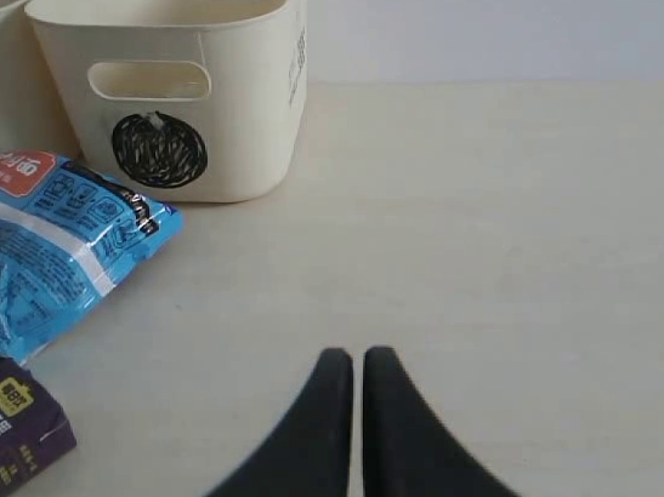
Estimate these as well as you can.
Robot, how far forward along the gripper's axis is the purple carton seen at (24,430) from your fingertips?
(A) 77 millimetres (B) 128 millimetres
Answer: (B)
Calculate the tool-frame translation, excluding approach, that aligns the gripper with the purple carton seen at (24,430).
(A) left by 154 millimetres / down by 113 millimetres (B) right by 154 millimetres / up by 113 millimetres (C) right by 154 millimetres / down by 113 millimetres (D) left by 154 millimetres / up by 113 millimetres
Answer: (A)
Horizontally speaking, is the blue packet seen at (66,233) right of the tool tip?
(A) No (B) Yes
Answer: (A)
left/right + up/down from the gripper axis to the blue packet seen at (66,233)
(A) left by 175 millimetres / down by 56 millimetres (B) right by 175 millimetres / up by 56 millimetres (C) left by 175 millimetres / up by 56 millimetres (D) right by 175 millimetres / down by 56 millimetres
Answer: (A)
